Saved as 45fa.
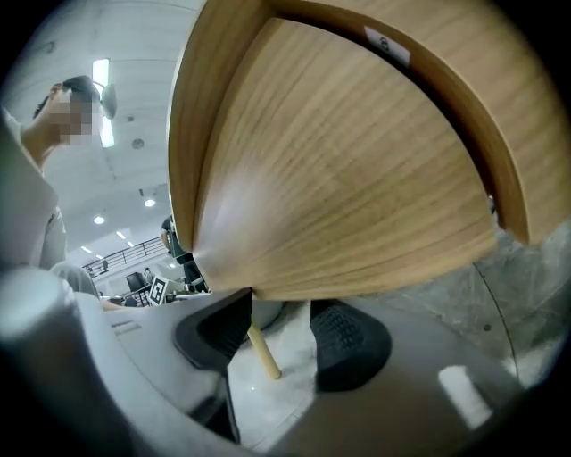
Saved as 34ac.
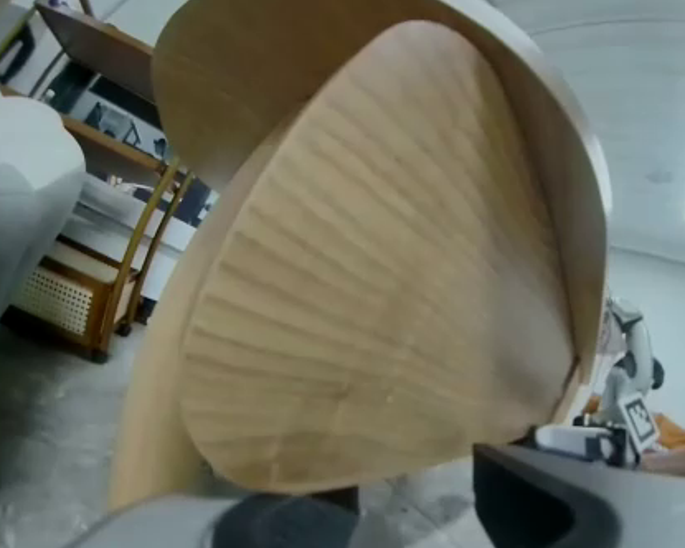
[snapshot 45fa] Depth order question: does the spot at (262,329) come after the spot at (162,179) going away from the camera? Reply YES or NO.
NO

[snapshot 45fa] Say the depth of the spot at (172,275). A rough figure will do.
~1.0 metres

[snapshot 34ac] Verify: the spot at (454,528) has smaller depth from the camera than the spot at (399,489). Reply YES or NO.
YES

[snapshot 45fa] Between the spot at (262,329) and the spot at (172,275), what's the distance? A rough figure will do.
~1.0 metres

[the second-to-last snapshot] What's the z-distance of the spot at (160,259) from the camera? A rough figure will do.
~5.1 metres

